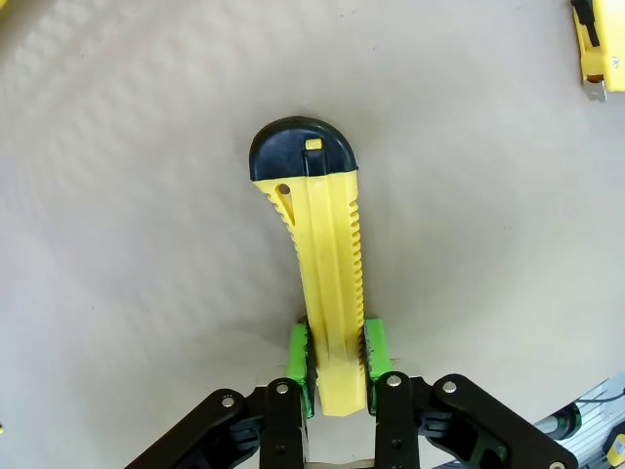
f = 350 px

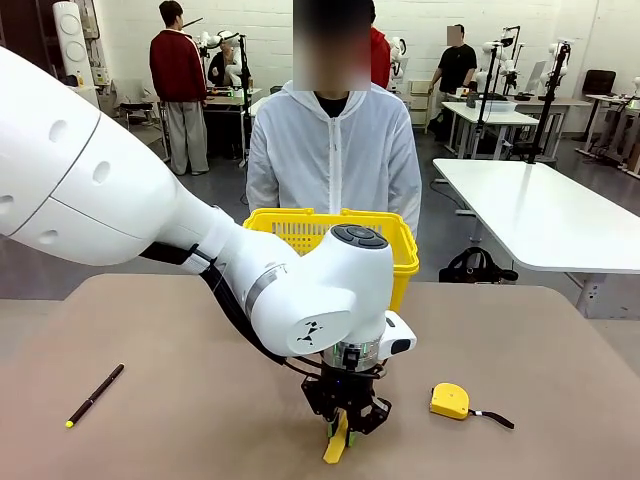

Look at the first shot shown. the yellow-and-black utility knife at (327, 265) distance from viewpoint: 12.4 centimetres
